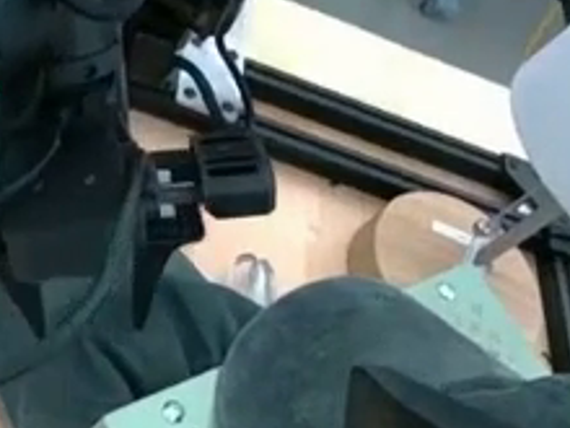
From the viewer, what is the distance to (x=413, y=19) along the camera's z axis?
8.084ft

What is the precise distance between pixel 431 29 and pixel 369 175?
6.173 ft

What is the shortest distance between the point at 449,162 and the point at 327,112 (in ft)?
0.36

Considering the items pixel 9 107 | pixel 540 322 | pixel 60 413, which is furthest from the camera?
pixel 540 322

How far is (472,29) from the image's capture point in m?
2.58

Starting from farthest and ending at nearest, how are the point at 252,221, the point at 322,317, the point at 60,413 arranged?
1. the point at 252,221
2. the point at 60,413
3. the point at 322,317

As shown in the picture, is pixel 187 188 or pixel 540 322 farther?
pixel 540 322

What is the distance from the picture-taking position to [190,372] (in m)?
0.51

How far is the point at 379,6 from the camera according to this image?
7.949 feet

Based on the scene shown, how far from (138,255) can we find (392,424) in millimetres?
307

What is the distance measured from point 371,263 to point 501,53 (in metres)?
2.08

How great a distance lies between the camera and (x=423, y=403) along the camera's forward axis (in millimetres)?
97

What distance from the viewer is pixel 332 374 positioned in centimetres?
32.5

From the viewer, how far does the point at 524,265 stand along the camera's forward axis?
2.364 feet

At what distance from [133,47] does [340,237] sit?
0.21 m

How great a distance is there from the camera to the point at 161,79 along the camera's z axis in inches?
23.93

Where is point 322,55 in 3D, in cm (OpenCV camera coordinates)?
(2.7, -13.4, 74.4)

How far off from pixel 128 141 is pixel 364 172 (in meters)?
0.37

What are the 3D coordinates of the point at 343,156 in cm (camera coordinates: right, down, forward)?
(4.0, -4.4, 68.0)

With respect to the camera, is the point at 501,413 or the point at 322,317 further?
the point at 322,317

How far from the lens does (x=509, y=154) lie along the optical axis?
2.488 ft

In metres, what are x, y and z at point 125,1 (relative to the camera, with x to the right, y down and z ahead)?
(-0.057, -0.076, 0.298)

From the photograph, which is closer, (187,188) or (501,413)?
(501,413)
